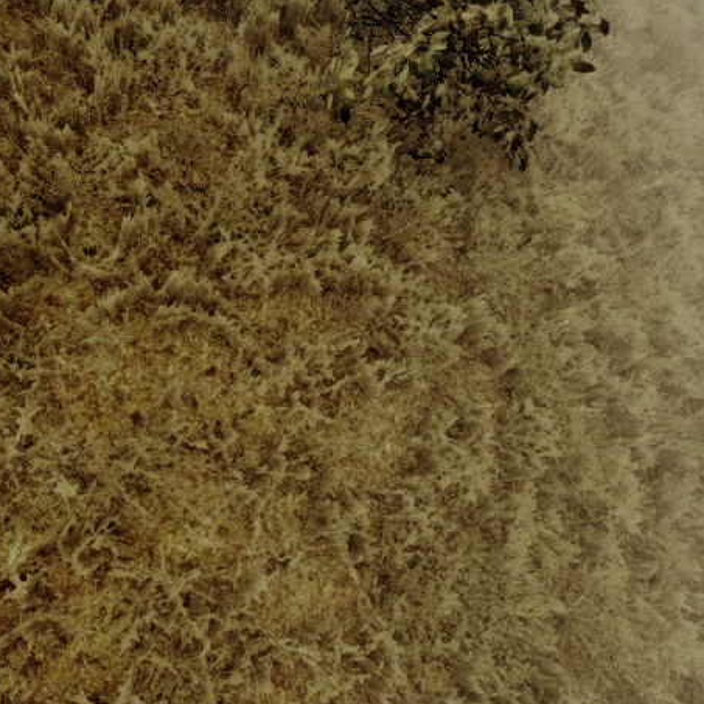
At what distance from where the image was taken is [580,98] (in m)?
5.07

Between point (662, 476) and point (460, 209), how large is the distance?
3.18m

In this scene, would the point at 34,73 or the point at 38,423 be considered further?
the point at 34,73

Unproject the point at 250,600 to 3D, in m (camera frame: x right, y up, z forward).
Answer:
(-0.61, -1.49, 3.24)

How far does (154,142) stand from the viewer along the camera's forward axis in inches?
134

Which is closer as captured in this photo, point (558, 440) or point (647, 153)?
point (558, 440)

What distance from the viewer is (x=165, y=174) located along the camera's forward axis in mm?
3533

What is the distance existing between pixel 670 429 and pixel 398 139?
3.89 m

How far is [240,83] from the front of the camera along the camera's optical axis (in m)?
3.65

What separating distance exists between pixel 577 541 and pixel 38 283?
14.3ft

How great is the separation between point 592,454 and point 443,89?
2995 mm

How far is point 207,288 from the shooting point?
315 centimetres

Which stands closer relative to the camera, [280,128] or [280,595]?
[280,595]

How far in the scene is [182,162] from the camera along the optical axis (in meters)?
3.61

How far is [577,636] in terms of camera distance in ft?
13.6

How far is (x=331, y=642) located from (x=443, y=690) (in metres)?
0.92

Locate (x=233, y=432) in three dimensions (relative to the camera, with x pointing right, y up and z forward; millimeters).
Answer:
(-736, -483, 3194)

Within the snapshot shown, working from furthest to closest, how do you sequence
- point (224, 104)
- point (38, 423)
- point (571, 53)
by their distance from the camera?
point (224, 104), point (571, 53), point (38, 423)

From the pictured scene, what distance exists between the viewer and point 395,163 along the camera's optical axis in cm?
414

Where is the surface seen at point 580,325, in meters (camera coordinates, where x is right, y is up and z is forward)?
(2.09, 0.27, 4.54)

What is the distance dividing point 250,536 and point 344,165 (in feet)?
9.09

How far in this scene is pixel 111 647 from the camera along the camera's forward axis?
289 cm

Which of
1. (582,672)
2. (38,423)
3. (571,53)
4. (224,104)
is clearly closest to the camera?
(38,423)
